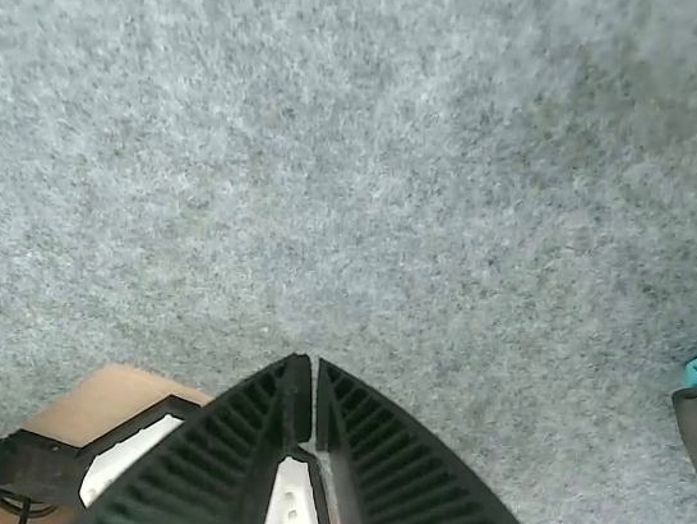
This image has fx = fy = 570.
> If I drew a straight line from the wooden board at pixel (107, 407) to the spot at pixel (258, 125), how long would it be (inches)? No need to be exact. Just the number.
6
> What distance is the spot at pixel (93, 408) from the camera at (inches)? No need to be exact. Just the number.
10
> How much distance lies between the spot at pixel (93, 408) and the spot at pixel (135, 41), point to point (inches)? No need to be exact. Just the number.
6
> What's the depth of the wooden board at pixel (107, 407) in this frame (inches)? No need to be exact. Just the number.
10
> How far from the camera would you say the spot at pixel (269, 233) is (inches)? No need to be exact. Just the number.
8
> depth from camera for the spot at pixel (674, 474)
Report lengths in inches. No need to be exact. Just the number.
10
> Need depth of the spot at pixel (314, 106) from the camera. Report lengths in inches. No need to be exact. Just the number.
7
